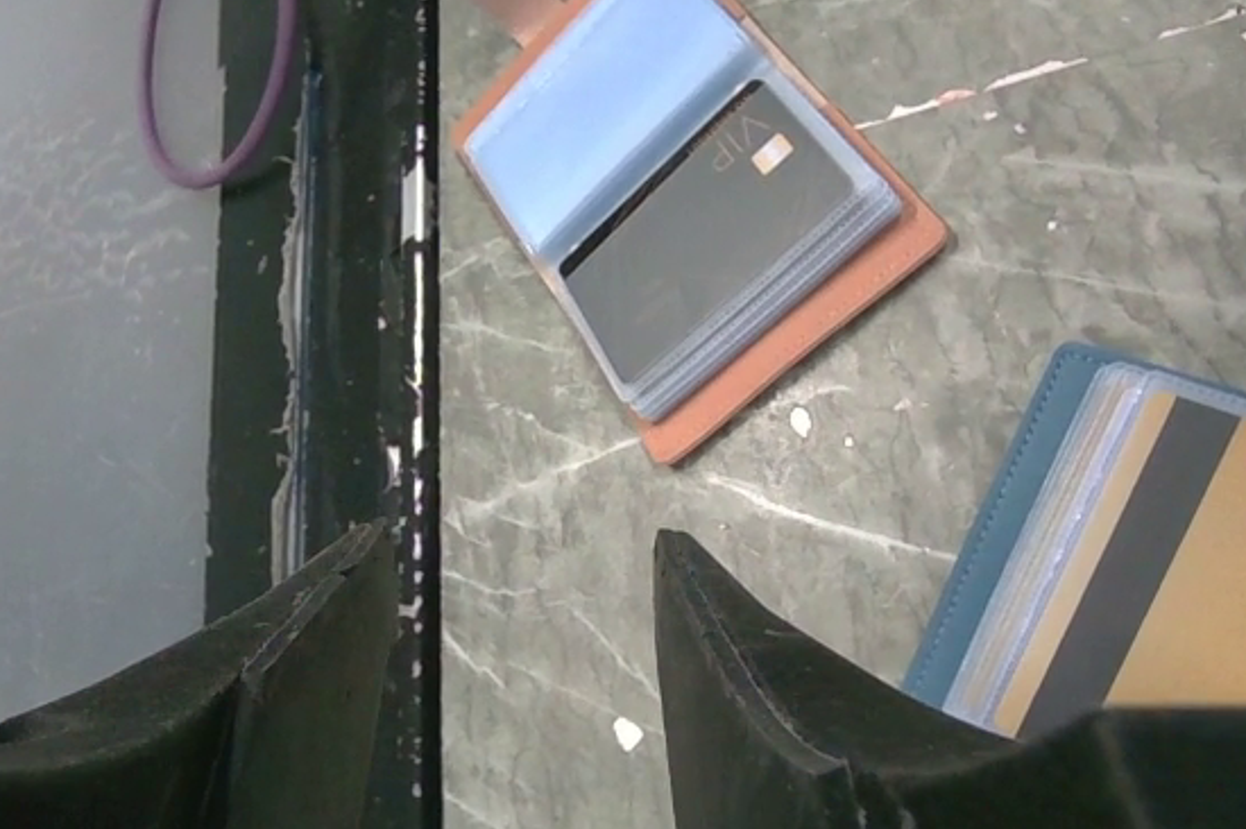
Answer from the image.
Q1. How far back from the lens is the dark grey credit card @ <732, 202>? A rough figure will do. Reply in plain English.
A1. The picture puts the dark grey credit card @ <732, 202> at a depth of 29cm.

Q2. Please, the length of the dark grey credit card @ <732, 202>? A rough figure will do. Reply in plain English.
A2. Measured along its longest side, the dark grey credit card @ <732, 202> is about 9cm.

